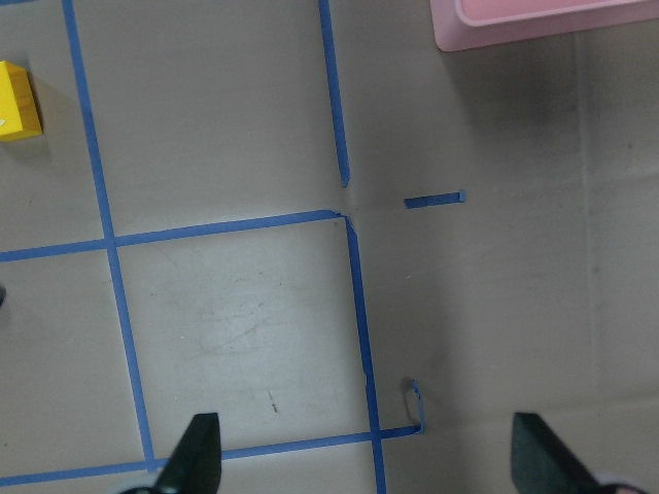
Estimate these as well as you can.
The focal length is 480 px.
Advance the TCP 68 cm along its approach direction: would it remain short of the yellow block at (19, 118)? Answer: no
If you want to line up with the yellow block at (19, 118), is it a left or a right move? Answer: Left.
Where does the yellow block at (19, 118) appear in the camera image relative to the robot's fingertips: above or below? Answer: Above.
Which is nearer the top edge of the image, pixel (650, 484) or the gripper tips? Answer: The gripper tips.
